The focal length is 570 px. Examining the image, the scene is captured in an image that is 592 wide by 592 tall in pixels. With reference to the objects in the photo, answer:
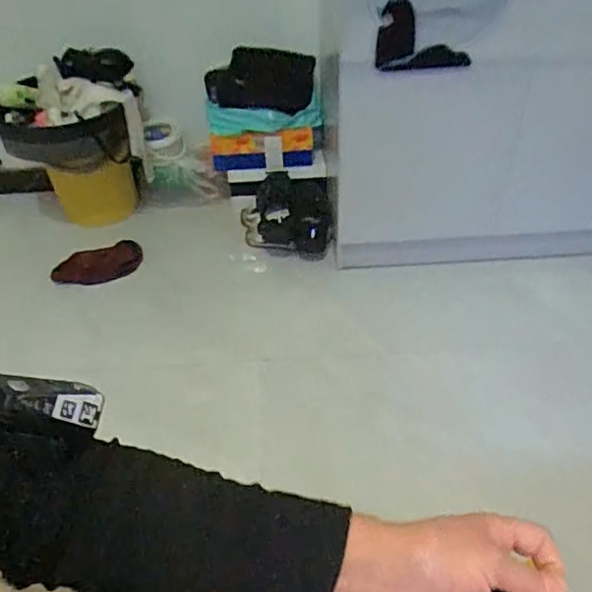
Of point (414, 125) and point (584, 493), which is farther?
point (414, 125)

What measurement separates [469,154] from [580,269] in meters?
0.38

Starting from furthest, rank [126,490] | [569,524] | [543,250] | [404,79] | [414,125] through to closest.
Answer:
[543,250] > [414,125] > [404,79] > [569,524] > [126,490]

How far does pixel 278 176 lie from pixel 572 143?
2.430 ft

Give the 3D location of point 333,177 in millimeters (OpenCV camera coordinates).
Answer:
(100, -313, 1494)

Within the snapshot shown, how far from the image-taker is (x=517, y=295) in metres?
1.29

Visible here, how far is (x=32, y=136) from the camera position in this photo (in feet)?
4.41

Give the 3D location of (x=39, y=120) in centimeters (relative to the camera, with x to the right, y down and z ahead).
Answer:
(-61.7, -42.3, 136.4)

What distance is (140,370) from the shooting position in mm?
1253

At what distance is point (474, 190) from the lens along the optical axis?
1.44 m

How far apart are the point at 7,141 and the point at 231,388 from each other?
83.6 cm

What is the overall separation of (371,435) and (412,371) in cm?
16.5

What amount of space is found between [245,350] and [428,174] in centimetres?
62.6

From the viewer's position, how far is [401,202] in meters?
1.47

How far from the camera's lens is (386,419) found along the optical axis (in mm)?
1203

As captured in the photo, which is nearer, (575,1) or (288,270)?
(575,1)

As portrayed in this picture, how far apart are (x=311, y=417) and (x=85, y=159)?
84.6cm

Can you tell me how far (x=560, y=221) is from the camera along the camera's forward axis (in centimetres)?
149.4

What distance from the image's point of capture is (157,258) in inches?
62.88

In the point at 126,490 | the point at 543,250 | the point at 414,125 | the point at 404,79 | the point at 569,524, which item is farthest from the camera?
the point at 543,250

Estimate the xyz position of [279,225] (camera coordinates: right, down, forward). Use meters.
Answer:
(-0.043, -0.188, 1.515)

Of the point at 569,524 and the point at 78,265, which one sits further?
the point at 78,265

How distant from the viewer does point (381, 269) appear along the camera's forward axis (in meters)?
1.49
